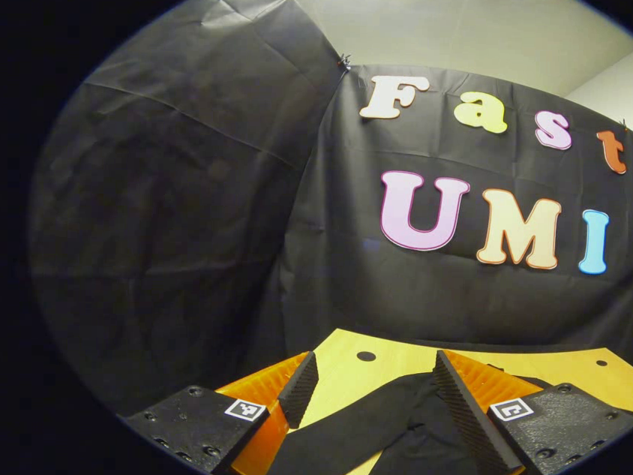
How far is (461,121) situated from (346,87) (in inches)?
23.33

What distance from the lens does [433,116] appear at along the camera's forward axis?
30.18 inches

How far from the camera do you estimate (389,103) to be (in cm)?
86.5

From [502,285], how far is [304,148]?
3.109ft

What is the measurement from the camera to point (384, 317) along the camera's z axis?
781 millimetres

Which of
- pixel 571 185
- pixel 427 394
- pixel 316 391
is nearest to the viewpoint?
pixel 427 394

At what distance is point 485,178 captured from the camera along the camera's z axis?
667 mm

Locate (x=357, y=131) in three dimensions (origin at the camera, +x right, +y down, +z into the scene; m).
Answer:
(0.148, -0.506, 0.903)

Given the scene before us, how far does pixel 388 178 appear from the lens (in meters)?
0.826

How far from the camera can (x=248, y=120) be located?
614mm

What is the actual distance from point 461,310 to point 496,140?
75.2 centimetres

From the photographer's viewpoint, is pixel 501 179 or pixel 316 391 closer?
pixel 316 391

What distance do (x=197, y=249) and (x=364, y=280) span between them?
1.853 feet

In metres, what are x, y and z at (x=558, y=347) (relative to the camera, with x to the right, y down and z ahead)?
(0.910, 0.528, 0.464)

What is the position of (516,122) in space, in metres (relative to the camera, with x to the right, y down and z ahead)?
(0.772, -0.561, 0.605)

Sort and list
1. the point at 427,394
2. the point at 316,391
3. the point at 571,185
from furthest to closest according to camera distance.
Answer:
the point at 571,185 → the point at 316,391 → the point at 427,394

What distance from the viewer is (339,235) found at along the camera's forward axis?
893 mm

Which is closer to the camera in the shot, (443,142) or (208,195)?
(208,195)

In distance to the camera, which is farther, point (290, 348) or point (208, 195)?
point (290, 348)

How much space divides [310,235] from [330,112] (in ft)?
2.126

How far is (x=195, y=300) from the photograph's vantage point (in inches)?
20.62

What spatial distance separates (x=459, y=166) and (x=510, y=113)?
1.373 ft

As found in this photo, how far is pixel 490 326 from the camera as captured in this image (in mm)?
608
